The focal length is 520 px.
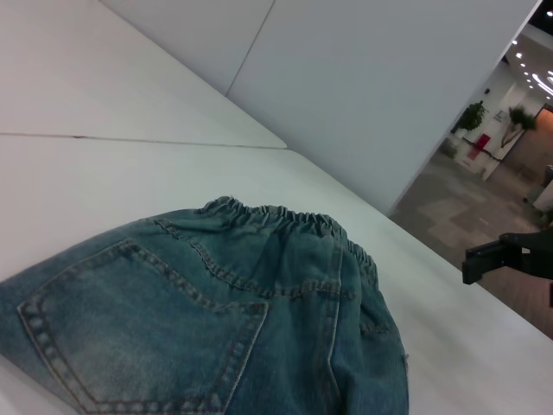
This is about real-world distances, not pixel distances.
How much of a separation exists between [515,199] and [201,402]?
7.34 m

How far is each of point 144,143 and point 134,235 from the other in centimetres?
23.7

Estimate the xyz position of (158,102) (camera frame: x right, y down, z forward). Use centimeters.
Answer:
(-16.2, -15.6, 76.4)

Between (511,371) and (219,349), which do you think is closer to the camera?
(219,349)

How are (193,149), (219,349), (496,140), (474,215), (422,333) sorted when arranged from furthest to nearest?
(496,140), (474,215), (193,149), (422,333), (219,349)

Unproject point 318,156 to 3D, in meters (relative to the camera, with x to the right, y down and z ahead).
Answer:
(0.086, -0.098, 0.952)

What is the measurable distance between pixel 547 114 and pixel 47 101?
7048 mm

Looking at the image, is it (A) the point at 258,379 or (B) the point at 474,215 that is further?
(B) the point at 474,215

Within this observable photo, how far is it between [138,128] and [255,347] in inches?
15.29

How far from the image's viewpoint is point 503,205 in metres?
6.20

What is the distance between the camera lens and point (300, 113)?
0.96 meters

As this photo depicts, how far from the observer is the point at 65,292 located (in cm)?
30.6

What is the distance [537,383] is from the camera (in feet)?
1.92

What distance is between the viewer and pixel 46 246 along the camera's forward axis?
35.4cm

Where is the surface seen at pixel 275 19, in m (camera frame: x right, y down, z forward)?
(0.008, -0.347, 0.963)

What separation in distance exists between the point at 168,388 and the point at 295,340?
0.345 ft

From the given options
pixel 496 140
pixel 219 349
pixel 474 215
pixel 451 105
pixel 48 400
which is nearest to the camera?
pixel 48 400

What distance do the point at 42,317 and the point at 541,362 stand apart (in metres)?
0.60

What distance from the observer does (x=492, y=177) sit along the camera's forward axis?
23.015ft

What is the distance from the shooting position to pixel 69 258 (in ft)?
1.09

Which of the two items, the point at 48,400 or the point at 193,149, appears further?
the point at 193,149

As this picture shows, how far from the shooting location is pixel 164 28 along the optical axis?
1079 millimetres

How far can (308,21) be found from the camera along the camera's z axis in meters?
0.93
